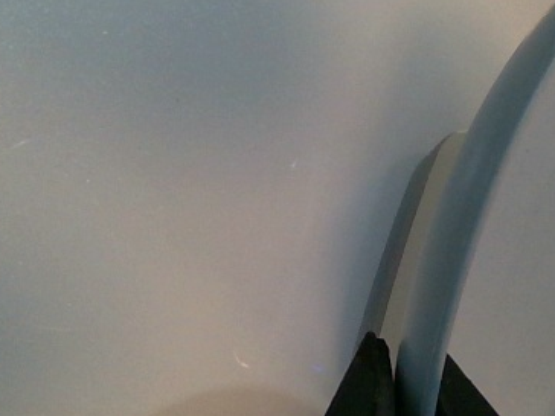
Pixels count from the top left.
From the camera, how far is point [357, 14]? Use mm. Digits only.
448
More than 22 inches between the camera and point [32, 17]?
no
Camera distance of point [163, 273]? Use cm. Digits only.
36.6
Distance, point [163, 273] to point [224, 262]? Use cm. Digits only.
3.9
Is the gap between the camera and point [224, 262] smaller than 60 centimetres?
yes
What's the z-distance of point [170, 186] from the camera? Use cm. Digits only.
37.1
